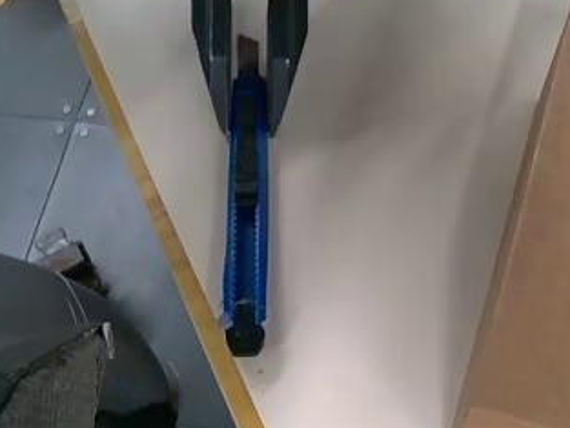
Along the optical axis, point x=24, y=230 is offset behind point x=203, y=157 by 30.3 in.
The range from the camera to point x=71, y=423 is 3.5 in.
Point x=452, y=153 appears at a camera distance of 11.5 in.
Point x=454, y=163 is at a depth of 11.4 in.
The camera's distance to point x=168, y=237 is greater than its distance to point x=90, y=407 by 6.8 in.
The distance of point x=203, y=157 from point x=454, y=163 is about 4.0 in.
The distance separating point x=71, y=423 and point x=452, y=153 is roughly 9.0 in.
